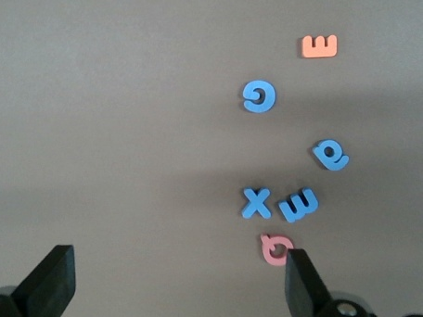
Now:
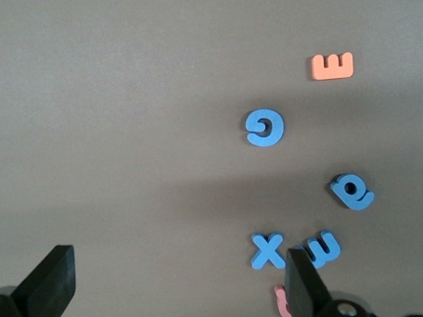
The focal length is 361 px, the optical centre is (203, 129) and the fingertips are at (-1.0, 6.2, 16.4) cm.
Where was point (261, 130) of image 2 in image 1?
[256, 98]
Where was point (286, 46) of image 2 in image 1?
[280, 27]
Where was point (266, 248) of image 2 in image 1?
[255, 201]
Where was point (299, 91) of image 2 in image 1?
[290, 66]
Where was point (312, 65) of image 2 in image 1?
[302, 44]
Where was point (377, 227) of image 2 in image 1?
[350, 186]
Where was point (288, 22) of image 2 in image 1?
[283, 7]
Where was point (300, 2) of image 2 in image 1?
out of view
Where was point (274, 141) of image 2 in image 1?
[266, 108]
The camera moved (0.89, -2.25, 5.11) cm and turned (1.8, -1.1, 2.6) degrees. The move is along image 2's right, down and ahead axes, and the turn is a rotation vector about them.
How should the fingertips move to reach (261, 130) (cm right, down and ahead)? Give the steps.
Same point in image 1: (256, 98)
Lens distortion: small
Corrected for the turn = (256, 98) rotated by (-1.8, 1.1, -2.6) degrees = (262, 107)
Shift in y = 107 − 130 = -23 px
Pixels from centre = 107 − 129 = -22 px
Depth = (focal length × move down − pixels from centre × move ahead) / shift = (361 × (-2.25) − (-22) × 5.11) / (-23) = (-812.25 − (-112.42)) / (-23) = -699.83 / (-23) = 30.4 cm
Right of the camera = (x − centre x) × depth / focal length = (261 − 203) × 30.4 / 361 = 4.9 cm
Down from the camera = (y − centre y) × depth / focal length = (130 − 129) × 30.4 / 361 = 0.1 cm
From the fingertips = (right, down, depth) − fingertips = (4.9, 0.1, 30.4) − (-1.0, 6.2, 16.4) = (5.9, -6.1, 14.0) cm
Between the fingers? no
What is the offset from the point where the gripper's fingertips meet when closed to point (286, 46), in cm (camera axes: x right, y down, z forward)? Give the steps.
Same point in image 1: (280, 27)
Lens distortion: small
Corrected for the turn = (280, 27) rotated by (-1.8, 1.1, -2.6) degrees = (282, 35)
Shift in y = 35 − 46 = -11 px
Pixels from centre = 35 − 129 = -94 px
Depth = (focal length × move down − pixels from centre × move ahead) / shift = (361 × (-2.25) − (-94) × 5.11) / (-11) = (-812.25 − (-480.34)) / (-11) = -331.91 / (-11) = 30.2 cm
Right of the camera = (x − centre x) × depth / focal length = (286 − 203) × 30.2 / 361 = 6.9 cm
Down from the camera = (y − centre y) × depth / focal length = (46 − 129) × 30.2 / 361 = -6.9 cm
From the fingertips = (right, down, depth) − fingertips = (6.9, -6.9, 30.2) − (-1.0, 6.2, 16.4) = (7.9, -13.1, 13.8) cm
Between the fingers? no
